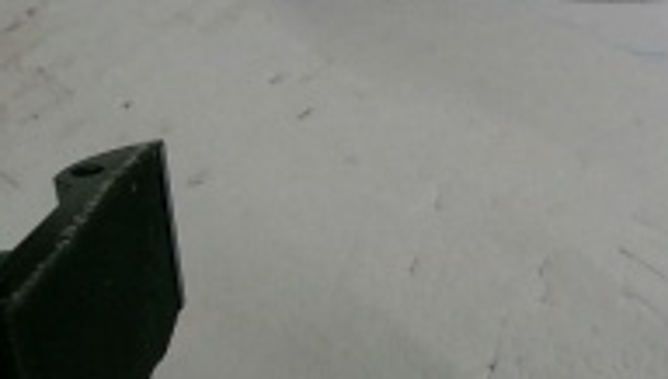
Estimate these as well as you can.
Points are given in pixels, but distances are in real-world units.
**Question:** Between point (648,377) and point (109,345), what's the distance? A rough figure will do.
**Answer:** Somewhere around 11 centimeters.

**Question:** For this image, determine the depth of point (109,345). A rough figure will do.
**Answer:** 9 centimeters, roughly.

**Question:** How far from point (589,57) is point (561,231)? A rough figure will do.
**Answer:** Roughly 6 centimeters.

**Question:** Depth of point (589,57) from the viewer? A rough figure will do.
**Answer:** Maybe 21 centimeters.

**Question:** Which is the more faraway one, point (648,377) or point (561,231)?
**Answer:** Probably point (561,231).

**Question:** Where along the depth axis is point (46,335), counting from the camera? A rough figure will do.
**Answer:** Somewhere near 8 centimeters.

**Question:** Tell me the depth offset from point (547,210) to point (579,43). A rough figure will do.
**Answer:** The gap is 4 centimeters.

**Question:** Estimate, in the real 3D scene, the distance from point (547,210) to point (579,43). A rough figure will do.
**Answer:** Roughly 6 centimeters.

